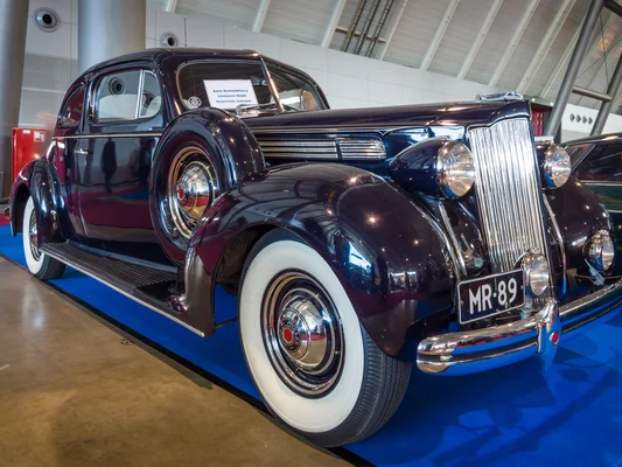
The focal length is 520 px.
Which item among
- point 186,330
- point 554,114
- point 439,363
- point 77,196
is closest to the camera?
point 439,363

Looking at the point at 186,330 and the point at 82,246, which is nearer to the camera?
the point at 186,330

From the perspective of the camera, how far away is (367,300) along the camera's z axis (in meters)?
1.65

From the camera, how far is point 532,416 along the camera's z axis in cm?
209

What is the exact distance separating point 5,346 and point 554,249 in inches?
112

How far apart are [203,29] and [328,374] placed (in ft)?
36.5

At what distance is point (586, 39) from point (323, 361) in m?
14.4

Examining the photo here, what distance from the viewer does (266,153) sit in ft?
8.66

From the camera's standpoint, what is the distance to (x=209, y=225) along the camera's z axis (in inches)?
86.7

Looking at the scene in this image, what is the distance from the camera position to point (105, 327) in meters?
3.16

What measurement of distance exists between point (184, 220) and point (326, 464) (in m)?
1.49

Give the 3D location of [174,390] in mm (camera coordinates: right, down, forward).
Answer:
(-599, 689, 2294)

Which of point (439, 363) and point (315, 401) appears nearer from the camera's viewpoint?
point (439, 363)

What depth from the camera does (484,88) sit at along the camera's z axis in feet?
57.0

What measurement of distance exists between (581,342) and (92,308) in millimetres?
3099

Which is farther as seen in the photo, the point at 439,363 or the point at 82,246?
the point at 82,246

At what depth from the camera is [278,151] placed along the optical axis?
8.49 feet

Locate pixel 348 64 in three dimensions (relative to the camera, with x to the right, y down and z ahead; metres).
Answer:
(1.00, -4.51, 13.90)

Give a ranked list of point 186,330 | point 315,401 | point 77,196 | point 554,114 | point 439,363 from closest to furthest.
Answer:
point 439,363 < point 315,401 < point 186,330 < point 77,196 < point 554,114

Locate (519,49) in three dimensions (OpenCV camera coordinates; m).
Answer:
(6.90, -6.07, 17.09)

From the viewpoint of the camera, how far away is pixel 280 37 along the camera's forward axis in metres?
12.7

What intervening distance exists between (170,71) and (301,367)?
1.99m

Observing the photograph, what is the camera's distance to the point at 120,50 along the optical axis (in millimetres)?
7278
